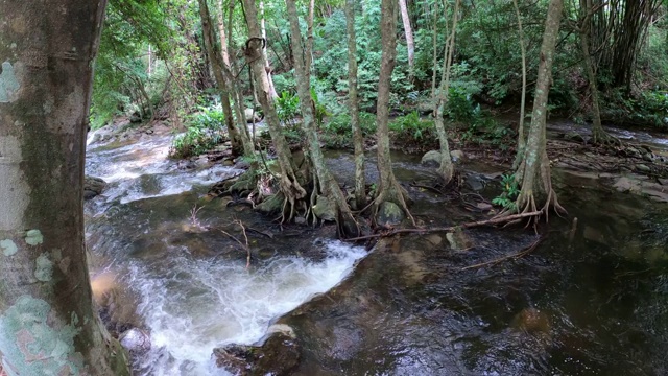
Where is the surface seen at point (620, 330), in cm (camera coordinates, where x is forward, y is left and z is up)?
(448, -337, -167)

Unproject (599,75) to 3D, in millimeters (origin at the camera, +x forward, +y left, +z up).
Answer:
(13875, -9666, 4083)

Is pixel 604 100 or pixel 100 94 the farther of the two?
pixel 100 94

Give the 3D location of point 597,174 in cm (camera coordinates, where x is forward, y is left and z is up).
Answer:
(908, -627, 31)

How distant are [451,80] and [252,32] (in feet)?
34.4

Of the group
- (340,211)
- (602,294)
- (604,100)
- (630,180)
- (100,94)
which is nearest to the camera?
(602,294)

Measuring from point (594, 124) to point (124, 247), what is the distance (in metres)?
12.2

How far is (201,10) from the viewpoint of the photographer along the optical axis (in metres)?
9.16

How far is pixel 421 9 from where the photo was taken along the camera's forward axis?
2117 cm

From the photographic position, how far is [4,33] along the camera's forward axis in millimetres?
1090

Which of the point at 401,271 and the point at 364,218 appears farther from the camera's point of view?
the point at 364,218

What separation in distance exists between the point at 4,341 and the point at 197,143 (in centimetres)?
1261

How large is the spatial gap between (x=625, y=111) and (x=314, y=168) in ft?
39.1

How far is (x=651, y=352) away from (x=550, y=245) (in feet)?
7.72

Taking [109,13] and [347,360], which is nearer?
[347,360]

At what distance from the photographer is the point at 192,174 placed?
11430 mm

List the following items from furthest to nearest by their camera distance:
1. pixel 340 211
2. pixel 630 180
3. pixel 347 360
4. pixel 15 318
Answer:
pixel 630 180 → pixel 340 211 → pixel 347 360 → pixel 15 318

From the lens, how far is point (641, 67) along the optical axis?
613 inches

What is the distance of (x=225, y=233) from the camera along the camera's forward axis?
7363 millimetres

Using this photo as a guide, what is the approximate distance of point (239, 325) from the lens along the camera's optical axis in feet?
16.3

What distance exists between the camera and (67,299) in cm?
150

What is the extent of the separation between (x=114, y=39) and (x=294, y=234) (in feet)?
23.2

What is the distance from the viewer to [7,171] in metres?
1.21
